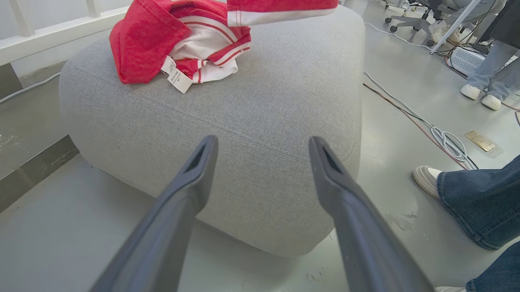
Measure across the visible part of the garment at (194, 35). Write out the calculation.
True size ≈ 21.0 cm
Endpoints: (109, 36), (249, 35)
Size in the image = √((249 − 109)² + (36 − 35)²) = 140 px
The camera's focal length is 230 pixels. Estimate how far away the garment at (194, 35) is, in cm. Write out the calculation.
Depth = focal length × true size / size in the image = 230 × 21.0 / 140 = 34.5 cm
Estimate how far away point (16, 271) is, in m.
0.392
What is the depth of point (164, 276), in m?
0.059
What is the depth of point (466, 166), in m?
0.877
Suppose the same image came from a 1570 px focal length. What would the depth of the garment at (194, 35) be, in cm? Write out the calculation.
Depth = focal length × true size / size in the image = 1570 × 21.0 / 140 = 235.5 cm
